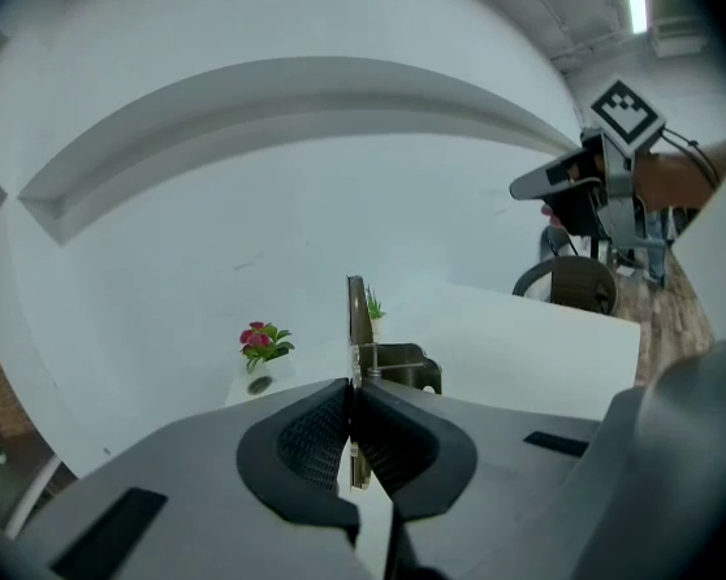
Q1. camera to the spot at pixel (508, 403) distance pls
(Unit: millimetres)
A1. 244 mm

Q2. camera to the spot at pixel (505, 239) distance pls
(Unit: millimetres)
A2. 918 mm

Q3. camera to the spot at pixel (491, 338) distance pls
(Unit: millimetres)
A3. 390 mm

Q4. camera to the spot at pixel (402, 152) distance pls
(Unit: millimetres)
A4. 604 mm

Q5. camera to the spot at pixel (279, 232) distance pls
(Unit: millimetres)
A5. 489 mm

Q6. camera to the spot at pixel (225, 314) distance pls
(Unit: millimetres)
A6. 461 mm

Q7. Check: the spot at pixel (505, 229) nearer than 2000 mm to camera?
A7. yes

